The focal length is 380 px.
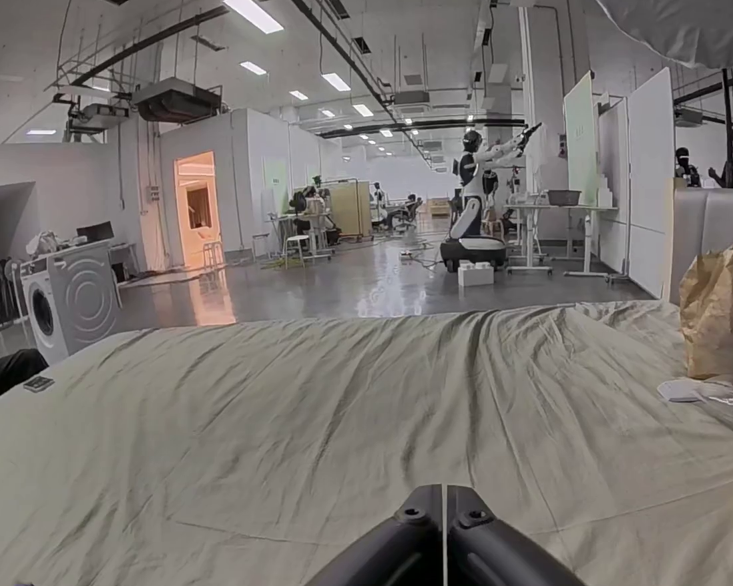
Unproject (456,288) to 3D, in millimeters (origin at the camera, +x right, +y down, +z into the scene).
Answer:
(821, -45, 3419)

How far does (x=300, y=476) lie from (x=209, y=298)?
452.0 centimetres

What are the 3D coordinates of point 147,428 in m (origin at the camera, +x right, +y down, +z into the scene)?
(-0.397, 0.222, 0.579)

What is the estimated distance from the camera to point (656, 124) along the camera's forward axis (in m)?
2.03

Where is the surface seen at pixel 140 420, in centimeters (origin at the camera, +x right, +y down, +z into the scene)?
(-43.3, 21.9, 61.3)

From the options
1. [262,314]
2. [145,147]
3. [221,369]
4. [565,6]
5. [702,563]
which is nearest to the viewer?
[702,563]

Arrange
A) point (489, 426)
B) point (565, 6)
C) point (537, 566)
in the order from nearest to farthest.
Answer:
point (537, 566)
point (489, 426)
point (565, 6)

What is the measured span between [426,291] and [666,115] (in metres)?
2.51

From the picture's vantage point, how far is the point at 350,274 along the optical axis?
4.72 m

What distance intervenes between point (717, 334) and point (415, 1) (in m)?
7.29

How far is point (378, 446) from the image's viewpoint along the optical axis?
48.1cm

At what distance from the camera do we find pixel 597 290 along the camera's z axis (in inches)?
111.72

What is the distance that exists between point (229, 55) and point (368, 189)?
4.06m

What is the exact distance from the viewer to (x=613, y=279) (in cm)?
307.5

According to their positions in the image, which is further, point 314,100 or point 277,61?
point 314,100

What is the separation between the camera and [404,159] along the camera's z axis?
7232 millimetres

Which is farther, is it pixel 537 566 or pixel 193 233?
pixel 193 233

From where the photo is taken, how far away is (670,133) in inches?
72.12

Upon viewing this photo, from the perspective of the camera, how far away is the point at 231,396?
67.6 centimetres

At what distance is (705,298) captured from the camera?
0.48 metres

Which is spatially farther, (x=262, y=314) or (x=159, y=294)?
(x=159, y=294)

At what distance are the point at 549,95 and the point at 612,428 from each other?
607.5 centimetres

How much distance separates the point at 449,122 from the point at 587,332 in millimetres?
7016
